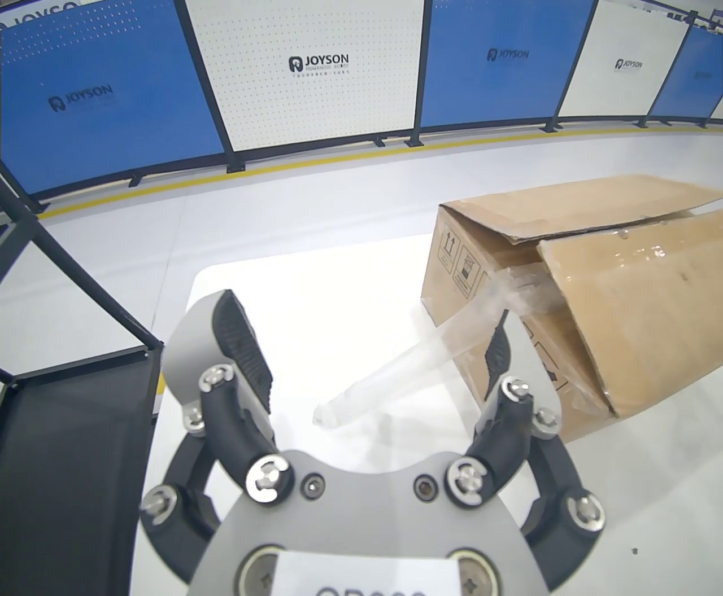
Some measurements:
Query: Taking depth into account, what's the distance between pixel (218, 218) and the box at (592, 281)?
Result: Straight line: 1919 mm.
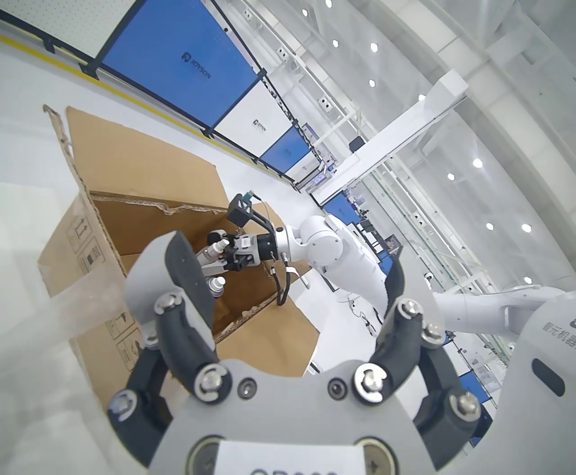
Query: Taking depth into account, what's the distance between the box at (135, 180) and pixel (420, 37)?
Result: Straight line: 5853 mm.
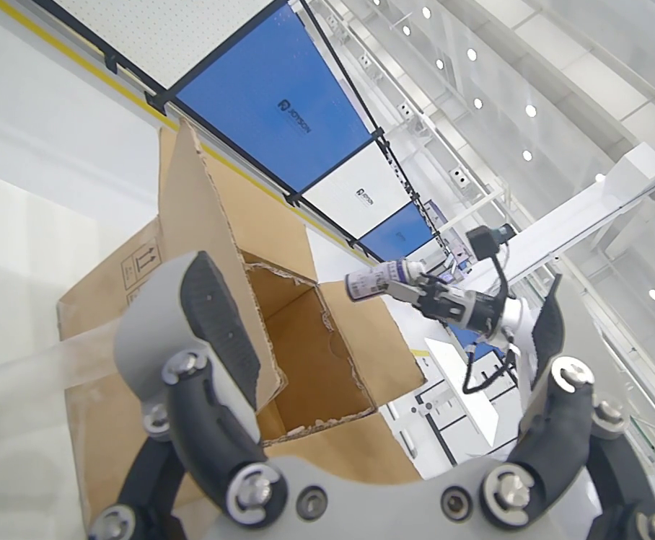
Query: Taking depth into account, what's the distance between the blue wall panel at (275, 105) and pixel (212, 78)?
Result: Straight line: 446 mm.
